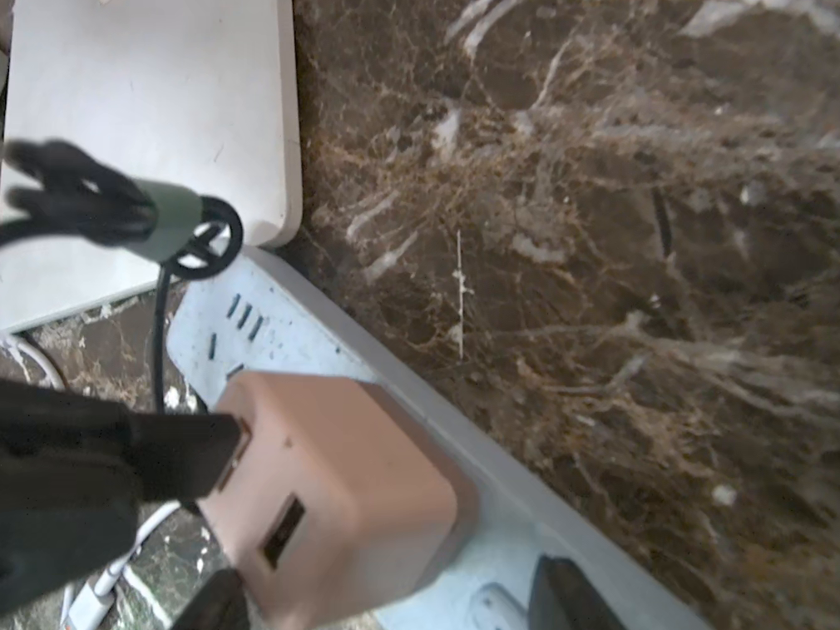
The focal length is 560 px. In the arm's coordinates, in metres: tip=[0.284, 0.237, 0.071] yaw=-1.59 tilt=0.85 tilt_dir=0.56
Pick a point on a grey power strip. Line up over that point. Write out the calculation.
Grey power strip: at (254, 319)
Spot straight below the gripper: (404, 586)
Offset right in the picture ≈ -0.069 m
Offset up in the picture ≈ 0.052 m
Picture right, in the arm's axes = (cos(yaw), sin(yaw)) = (cos(-1.59), sin(-1.59)) = (-0.019, -1.000)
Picture up, in the arm's axes = (-sin(yaw), cos(yaw)) = (1.000, -0.019)
Move = offset right · picture right + offset up · picture up = -0.069 · (-0.019, -1.000) + 0.052 · (1.000, -0.019) = (0.053, 0.068) m
Target = tip + move = (0.284, 0.237) + (0.053, 0.068) = (0.337, 0.305) m
Length of the move = √(0.053² + 0.068²) = 0.086 m
Lined up to begin with (within 0.02 m)? 0.086 ≥ 0.02, so no
